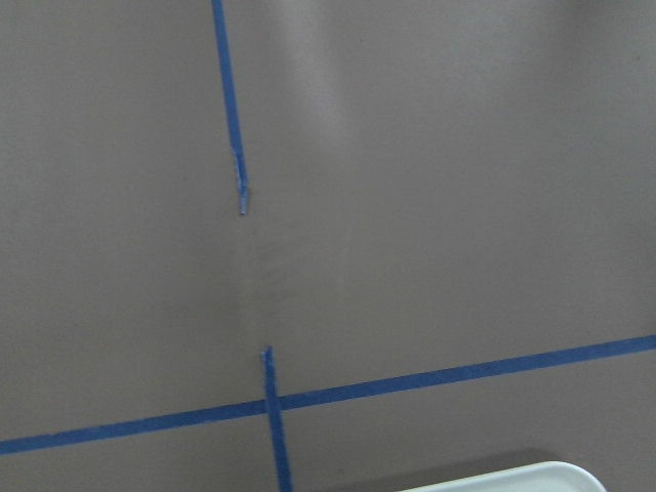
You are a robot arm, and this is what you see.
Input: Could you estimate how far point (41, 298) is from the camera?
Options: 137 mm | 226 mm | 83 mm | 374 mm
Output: 374 mm
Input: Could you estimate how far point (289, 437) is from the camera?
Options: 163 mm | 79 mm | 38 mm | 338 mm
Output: 338 mm
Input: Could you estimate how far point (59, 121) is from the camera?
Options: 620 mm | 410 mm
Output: 410 mm
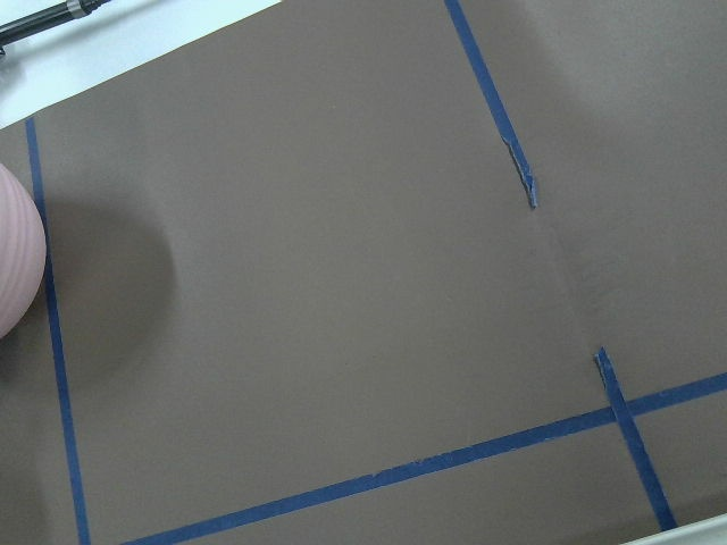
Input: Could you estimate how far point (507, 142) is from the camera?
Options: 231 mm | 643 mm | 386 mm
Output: 386 mm
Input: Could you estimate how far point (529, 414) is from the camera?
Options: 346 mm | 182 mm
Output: 346 mm
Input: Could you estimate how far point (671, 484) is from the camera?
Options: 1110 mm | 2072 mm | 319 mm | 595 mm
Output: 319 mm
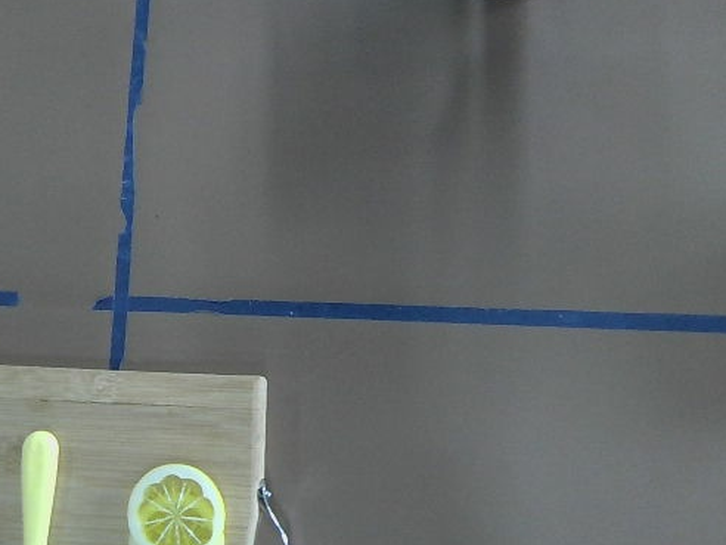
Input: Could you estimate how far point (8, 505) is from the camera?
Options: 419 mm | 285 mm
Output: 419 mm
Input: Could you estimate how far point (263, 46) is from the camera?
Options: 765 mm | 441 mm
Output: 441 mm
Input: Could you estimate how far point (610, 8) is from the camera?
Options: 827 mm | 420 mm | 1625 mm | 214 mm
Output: 420 mm
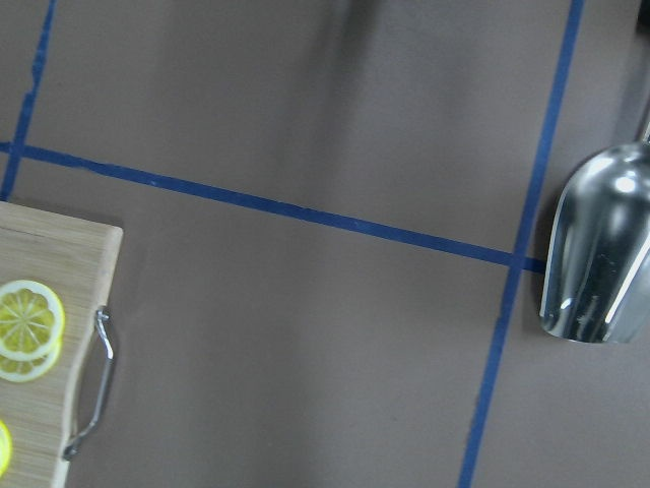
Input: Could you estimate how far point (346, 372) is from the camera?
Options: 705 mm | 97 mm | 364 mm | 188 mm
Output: 364 mm
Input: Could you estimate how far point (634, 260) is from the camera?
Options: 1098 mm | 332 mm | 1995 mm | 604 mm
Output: 332 mm
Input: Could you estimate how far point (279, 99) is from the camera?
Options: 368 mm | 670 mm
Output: 368 mm
